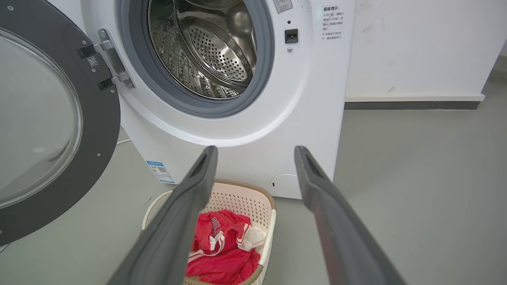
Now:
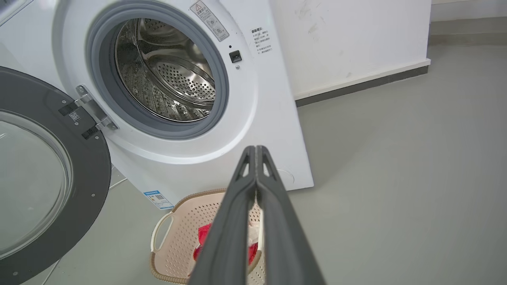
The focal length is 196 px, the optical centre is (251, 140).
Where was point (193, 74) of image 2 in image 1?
[226, 47]
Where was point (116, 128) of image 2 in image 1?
[133, 86]
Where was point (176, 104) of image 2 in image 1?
[200, 76]
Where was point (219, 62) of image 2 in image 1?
[270, 38]
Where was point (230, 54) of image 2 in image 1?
[286, 31]
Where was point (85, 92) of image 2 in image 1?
[107, 38]
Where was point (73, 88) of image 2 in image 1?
[94, 30]
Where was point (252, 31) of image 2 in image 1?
[324, 9]
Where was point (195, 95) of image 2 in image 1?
[222, 71]
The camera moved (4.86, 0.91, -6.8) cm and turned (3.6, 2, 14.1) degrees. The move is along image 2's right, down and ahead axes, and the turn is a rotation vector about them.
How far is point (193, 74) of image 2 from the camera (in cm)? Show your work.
In image 1: (226, 47)
Lens distortion: small
Without the rotation = (226, 47) rotated by (-3.6, -2, -14.1) degrees = (200, 70)
Shift in x = 200 - 193 = 7 px, too small to triangulate
Estimated depth ≈ 83.7 cm
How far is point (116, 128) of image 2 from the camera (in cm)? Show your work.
In image 1: (133, 86)
Lens distortion: small
Without the rotation = (133, 86) rotated by (-3.6, -2, -14.1) degrees = (117, 129)
Shift in x = 117 - 116 = 1 px, too small to triangulate
Estimated depth ≈ 56.7 cm
